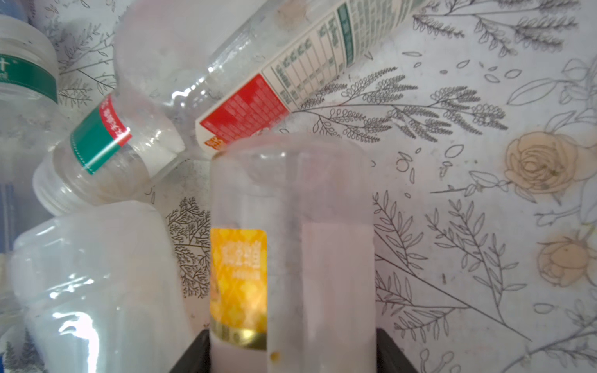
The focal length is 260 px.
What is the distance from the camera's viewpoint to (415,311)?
0.392 feet

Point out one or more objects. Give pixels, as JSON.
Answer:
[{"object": "yellow-labelled bottle", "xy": [289, 218]}]

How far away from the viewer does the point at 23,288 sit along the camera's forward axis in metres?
0.09

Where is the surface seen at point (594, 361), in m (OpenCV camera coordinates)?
(0.117, 0.065, 0.103)

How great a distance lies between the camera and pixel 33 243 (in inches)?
3.64

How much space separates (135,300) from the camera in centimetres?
9.4

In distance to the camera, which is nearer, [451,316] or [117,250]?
[117,250]

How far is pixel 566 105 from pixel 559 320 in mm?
86

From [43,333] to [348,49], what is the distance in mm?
154

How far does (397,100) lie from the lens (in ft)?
0.44

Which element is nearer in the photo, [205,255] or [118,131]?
[118,131]

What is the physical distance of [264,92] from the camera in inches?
4.08

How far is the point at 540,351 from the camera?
107mm

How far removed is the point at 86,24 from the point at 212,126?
0.17 meters

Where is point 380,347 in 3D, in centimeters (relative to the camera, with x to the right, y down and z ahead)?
(2.6, 4.7, 8.1)

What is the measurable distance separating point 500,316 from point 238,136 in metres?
0.14

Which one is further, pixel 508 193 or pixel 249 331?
pixel 508 193

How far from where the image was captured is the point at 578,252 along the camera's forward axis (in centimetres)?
11.0
